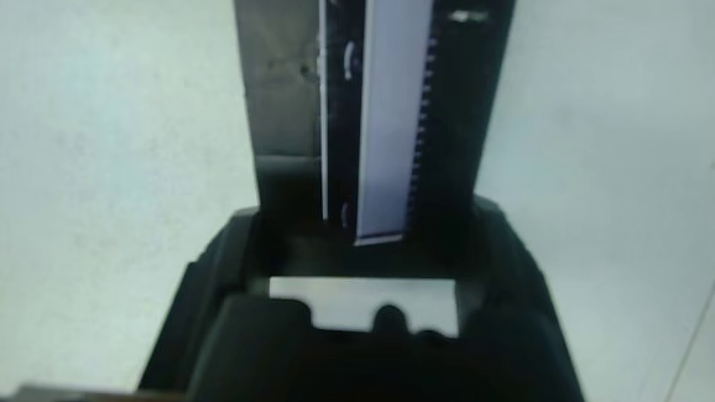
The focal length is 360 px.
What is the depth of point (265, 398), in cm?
4.6
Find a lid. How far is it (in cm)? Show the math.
Position in the image: (375, 74)
Edges: (245, 90), (495, 90)
Apparent span = 495 − 245 = 250 px
Actual span ≈ 5.5 cm
Depth = focal length × actual span / apparent span = 360 × 5.5 / 250 = 7.9 cm
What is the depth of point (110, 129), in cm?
11.5
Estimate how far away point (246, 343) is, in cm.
5.2
